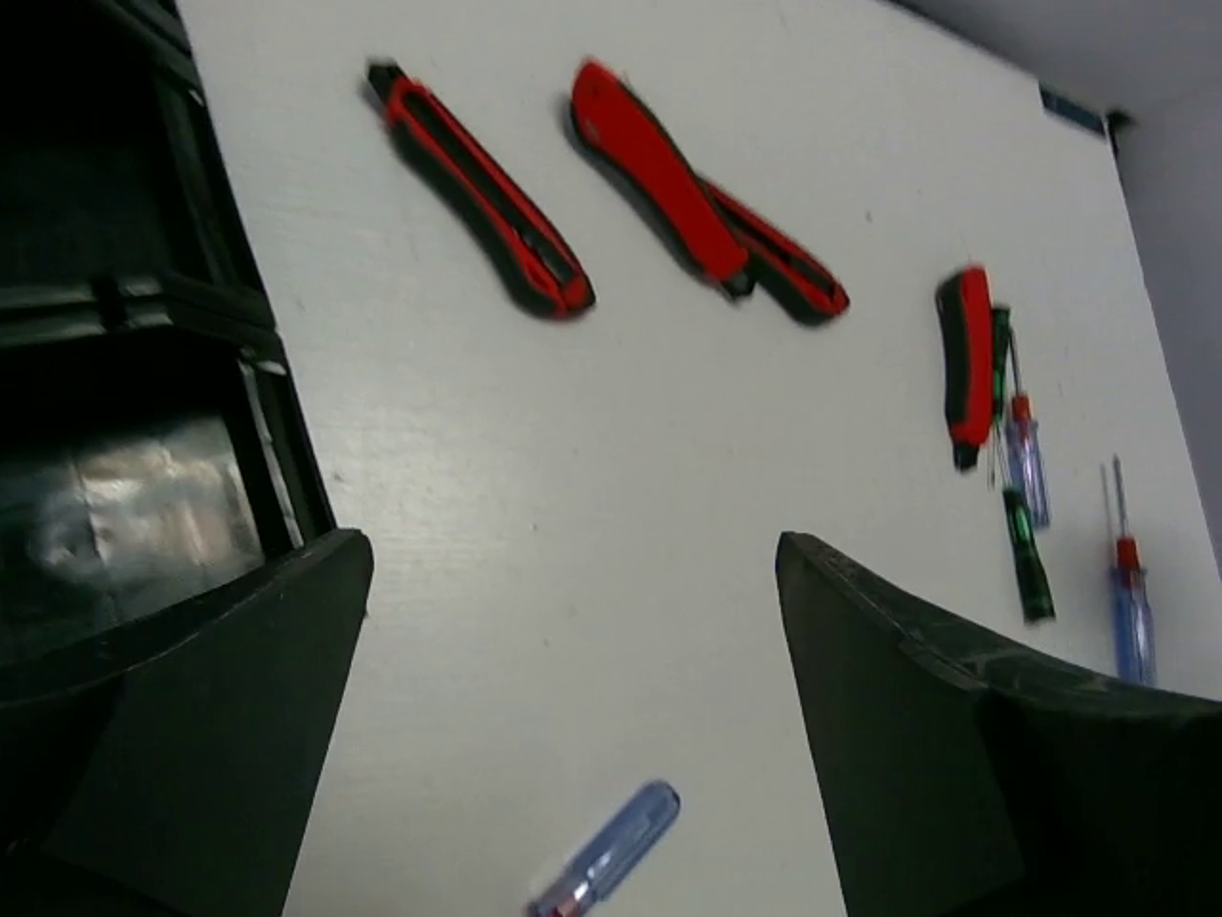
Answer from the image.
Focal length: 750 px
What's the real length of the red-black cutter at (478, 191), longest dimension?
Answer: 158 millimetres
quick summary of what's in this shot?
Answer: An open dark gripper over a white table with red and black cutters, several small screwdrivers and black bins along the left side.
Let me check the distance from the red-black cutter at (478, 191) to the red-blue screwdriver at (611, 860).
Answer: 326 millimetres
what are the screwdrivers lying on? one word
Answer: Table
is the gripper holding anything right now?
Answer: No, it's empty
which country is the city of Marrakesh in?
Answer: Morocco
